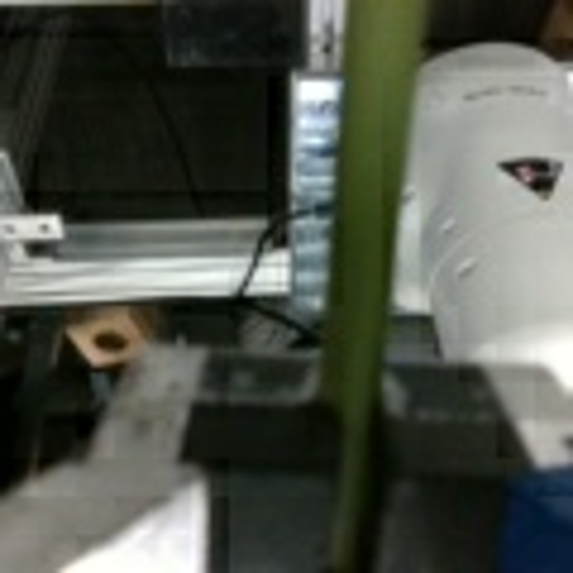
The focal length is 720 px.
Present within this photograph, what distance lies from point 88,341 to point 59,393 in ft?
1.778

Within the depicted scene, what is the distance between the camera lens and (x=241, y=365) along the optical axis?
70 mm

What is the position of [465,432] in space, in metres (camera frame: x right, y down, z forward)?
(0.013, 0.010, 0.061)

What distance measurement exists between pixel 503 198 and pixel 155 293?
36.2 cm

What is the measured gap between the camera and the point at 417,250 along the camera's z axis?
0.471 metres

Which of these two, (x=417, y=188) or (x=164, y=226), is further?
(x=164, y=226)

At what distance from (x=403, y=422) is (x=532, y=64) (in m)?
0.461

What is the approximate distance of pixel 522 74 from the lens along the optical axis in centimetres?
46.0

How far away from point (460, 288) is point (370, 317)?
32.4cm

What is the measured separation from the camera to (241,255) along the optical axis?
64.7 centimetres

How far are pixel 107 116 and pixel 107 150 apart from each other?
0.049m

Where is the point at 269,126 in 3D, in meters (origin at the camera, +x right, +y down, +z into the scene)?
(-0.064, -0.293, 1.164)

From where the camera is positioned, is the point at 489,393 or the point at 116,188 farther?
the point at 116,188

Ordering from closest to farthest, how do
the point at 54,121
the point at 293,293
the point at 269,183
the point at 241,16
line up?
1. the point at 241,16
2. the point at 293,293
3. the point at 54,121
4. the point at 269,183

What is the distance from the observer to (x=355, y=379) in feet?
0.213

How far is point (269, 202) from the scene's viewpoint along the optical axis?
1.243m

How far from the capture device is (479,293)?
1.217 ft

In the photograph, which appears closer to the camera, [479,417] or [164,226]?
[479,417]

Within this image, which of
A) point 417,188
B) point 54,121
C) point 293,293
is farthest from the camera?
point 54,121

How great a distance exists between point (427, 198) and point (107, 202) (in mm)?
772

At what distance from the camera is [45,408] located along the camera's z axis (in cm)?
126.7

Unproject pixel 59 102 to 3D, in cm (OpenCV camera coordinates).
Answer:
(-34.9, -28.8, 102.2)

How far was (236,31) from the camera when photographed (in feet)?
1.160
